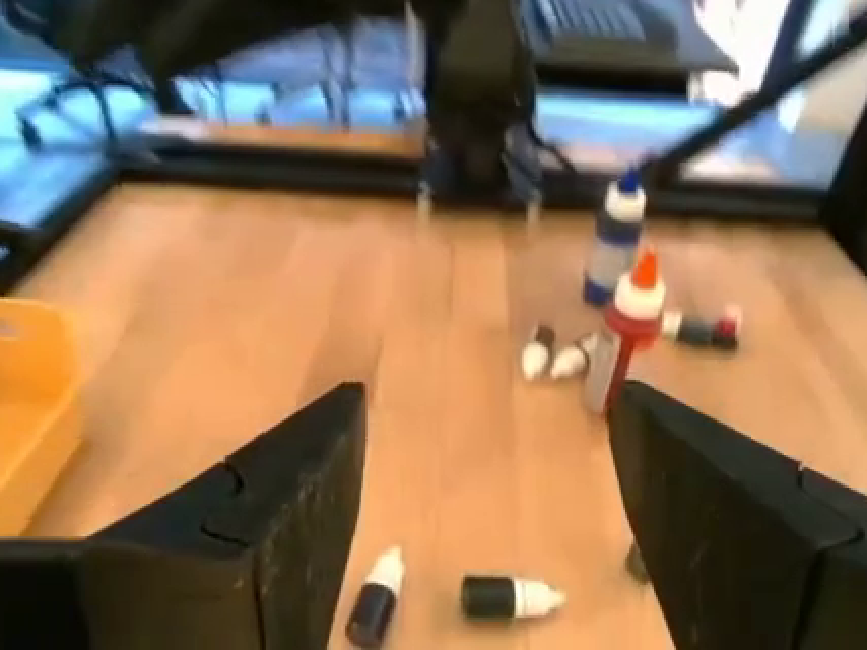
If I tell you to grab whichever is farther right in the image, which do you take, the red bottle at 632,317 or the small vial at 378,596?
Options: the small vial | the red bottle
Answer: the red bottle
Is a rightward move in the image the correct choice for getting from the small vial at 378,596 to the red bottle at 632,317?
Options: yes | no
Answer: yes
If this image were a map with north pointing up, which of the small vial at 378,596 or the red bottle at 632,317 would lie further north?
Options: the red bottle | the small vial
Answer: the red bottle
